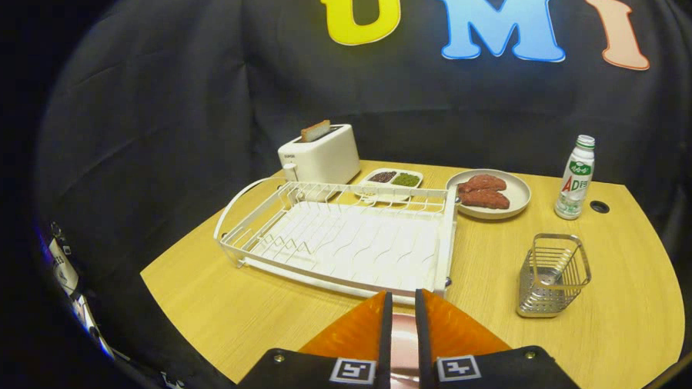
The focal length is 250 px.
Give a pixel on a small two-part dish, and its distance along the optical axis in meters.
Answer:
(392, 177), 0.670 meters

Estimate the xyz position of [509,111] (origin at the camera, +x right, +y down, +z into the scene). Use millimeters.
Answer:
(432, -269, 545)

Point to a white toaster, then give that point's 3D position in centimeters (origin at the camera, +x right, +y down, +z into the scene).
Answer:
(320, 154), at (-6.3, -10.8, 59.8)

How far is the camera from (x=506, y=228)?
0.407 m

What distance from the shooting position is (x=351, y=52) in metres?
0.707

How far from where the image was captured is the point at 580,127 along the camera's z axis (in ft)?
1.419

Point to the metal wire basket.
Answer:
(553, 274)

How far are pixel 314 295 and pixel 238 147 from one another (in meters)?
0.846

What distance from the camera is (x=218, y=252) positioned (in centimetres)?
52.9

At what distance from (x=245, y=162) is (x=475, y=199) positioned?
36.13 inches

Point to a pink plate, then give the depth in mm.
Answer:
(404, 368), 205 mm

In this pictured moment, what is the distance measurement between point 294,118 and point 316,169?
0.445 metres

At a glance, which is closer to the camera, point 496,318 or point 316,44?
point 496,318

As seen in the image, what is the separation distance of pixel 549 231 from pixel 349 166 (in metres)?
0.540

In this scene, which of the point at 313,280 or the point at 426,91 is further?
the point at 426,91

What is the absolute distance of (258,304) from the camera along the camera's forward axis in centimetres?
36.1

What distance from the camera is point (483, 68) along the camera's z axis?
527mm

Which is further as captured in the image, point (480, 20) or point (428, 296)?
point (480, 20)

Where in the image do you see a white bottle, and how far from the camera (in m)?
(576,177), 0.319 m

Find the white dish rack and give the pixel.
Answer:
(347,239)

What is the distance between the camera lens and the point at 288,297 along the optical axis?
0.370 meters

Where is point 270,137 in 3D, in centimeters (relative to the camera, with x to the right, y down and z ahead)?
(-32.9, -27.1, 101.4)

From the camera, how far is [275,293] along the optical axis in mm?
383
